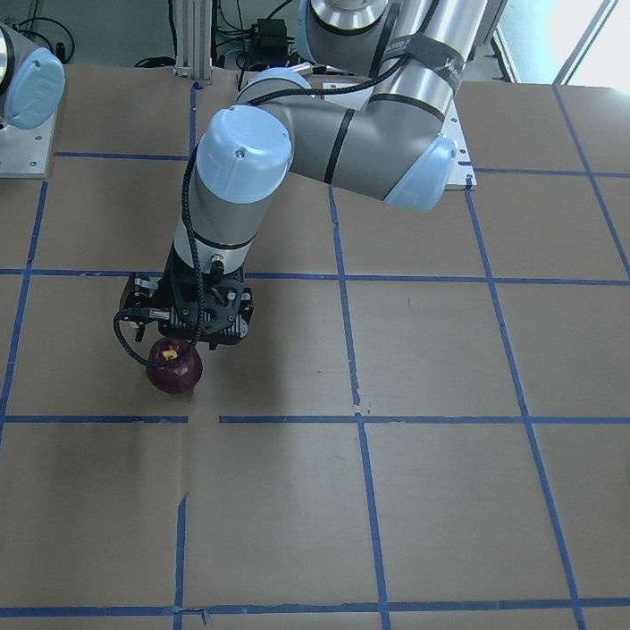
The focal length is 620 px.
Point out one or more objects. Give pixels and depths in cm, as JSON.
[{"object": "black power adapter", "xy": [266, 40], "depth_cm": 223.1}]
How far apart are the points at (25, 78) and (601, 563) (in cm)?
98.7
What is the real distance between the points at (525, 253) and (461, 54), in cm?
53.8
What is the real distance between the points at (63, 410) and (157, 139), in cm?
52.3
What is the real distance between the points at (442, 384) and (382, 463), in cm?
15.6
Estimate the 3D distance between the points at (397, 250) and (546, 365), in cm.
28.4
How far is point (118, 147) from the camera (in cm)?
109.3
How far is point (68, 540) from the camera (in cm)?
76.8
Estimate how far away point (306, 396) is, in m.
0.88
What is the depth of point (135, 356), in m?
0.88
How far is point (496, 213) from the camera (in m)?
1.06
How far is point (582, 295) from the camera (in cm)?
98.8
